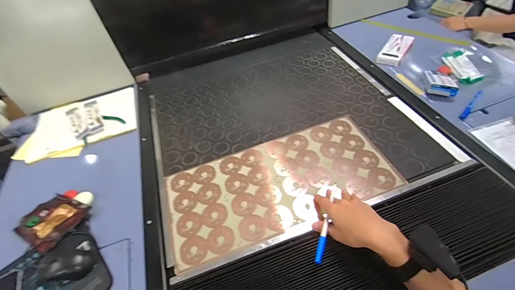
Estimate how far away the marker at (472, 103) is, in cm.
71.3
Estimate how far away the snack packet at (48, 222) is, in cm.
62.2
